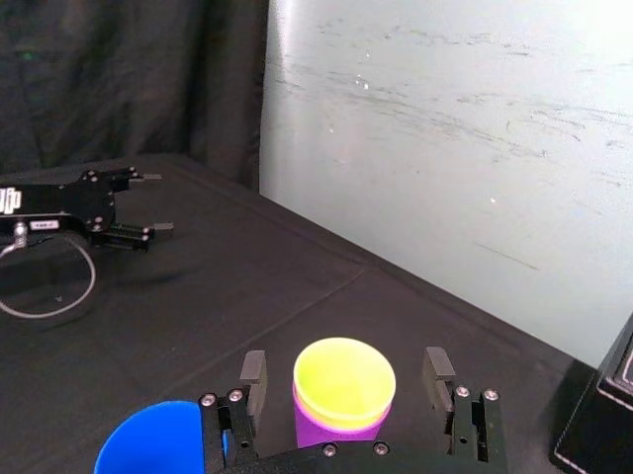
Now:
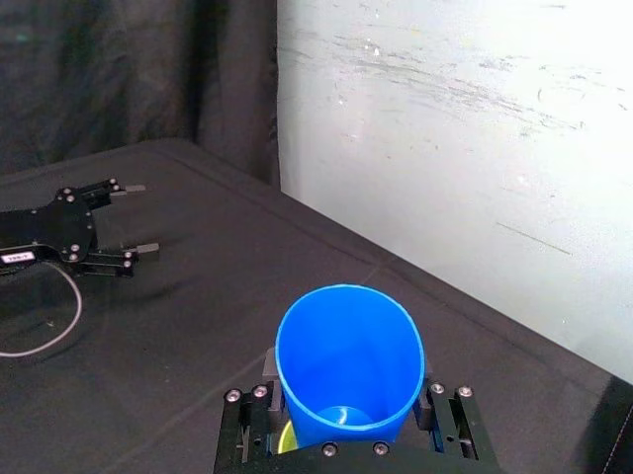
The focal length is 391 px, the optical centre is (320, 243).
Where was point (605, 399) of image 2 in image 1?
[568, 375]
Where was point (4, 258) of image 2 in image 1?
[32, 224]
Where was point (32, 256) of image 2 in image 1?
[57, 225]
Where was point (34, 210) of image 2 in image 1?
[61, 186]
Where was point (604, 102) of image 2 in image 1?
[562, 134]
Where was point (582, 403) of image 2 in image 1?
[549, 379]
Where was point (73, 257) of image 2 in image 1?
[97, 227]
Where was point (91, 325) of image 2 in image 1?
[97, 301]
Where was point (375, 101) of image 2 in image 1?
[363, 129]
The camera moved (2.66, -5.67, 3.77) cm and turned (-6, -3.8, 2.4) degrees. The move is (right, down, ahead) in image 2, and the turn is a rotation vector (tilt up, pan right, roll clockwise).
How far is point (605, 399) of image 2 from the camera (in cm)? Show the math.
Same point in image 1: (568, 375)
Lens distortion: small
With the camera's turn undone = (568, 375) rotated by (6, 3.8, -2.4) degrees = (603, 325)
Parallax in y = 325 - 399 = -74 px
Pixels from centre = 325 - 243 = 82 px
Depth = (focal length * move down - pixels from centre * move ahead) / parallax = (391 * (-5.67) - 82 * 3.77) / (-74) = (-2216.97 - 309.14) / (-74) = -2526.11 / (-74) = 34.1 cm
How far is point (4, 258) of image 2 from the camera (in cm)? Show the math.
Same point in image 1: (32, 224)
Lens distortion: small
With the camera's turn undone = (32, 224) rotated by (6, 3.8, -2.4) degrees = (67, 196)
Parallax in x = 67 - 4 = 63 px
Pixels from centre = 67 - 320 = -253 px
Depth = (focal length * move right - pixels from centre * move ahead) / parallax = (391 * 2.66 - (-253) * 3.77) / 63 = (1040.06 - (-953.81)) / 63 = 1993.87 / 63 = 31.6 cm
